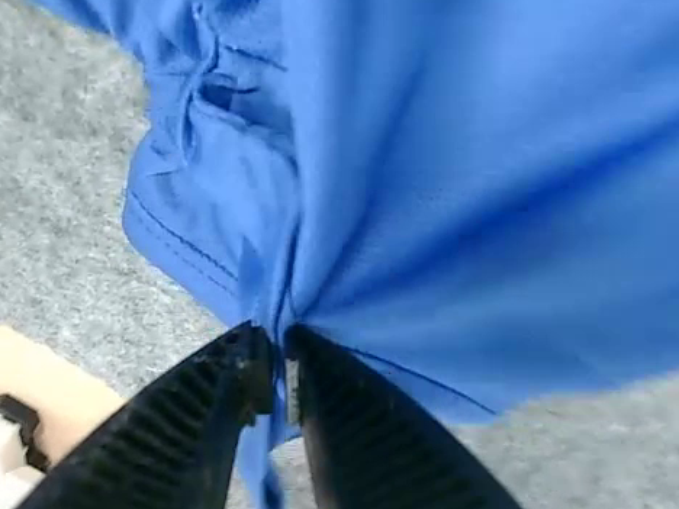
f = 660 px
Input: Which is nearer in depth, pixel (137, 473) or pixel (41, 74)? Return JSON.
Output: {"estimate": "pixel (137, 473)"}
Input: quick q: pixel (18, 180) farther from cam than pixel (340, 438)? Return JSON.
Output: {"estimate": true}
Input: which one closer to camera, pixel (424, 489) or pixel (649, 503)? Return JSON.
Output: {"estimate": "pixel (424, 489)"}
Input: Is pixel (0, 45) less than 19cm out from the lens? Return JSON.
Output: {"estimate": true}
Input: How far off is pixel (18, 180) from pixel (41, 74), in centimetres? No need to be exact. Return JSON.
Output: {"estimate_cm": 3}
Input: How far from pixel (424, 489) is pixel (649, 503), in centimetres? No need to be exact. Return JSON.
Output: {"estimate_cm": 17}
